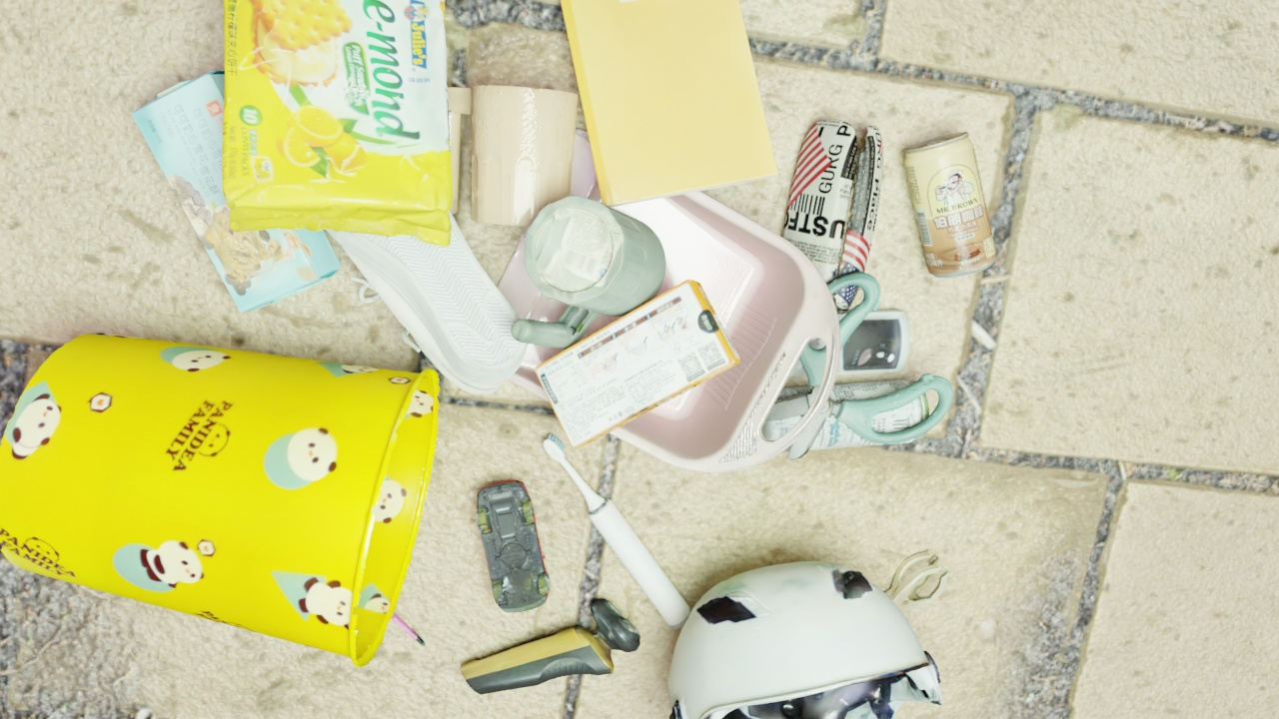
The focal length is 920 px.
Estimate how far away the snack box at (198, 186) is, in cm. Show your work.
Endpoints: (178, 83), (294, 294)
Actual span: about 18.9 cm
Apparent span = sqrt((294 - 178)^2 + (294 - 83)^2) = 241 px
Distance from the camera = focal length * actual span / apparent span = 920 * 18.9 / 241 = 72.1 cm
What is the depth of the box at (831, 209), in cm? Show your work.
Endpoints: (847, 122), (821, 275)
Actual span: about 13.4 cm
Apparent span = sqrt((847 - 821)^2 + (275 - 122)^2) = 155 px
Distance from the camera = focal length * actual span / apparent span = 920 * 13.4 / 155 = 79.5 cm
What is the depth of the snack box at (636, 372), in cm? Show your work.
Endpoints: (552, 406), (717, 319)
Actual span: about 14.9 cm
Apparent span = sqrt((717 - 552)^2 + (406 - 319)^2) = 187 px
Distance from the camera = focal length * actual span / apparent span = 920 * 14.9 / 187 = 73.3 cm
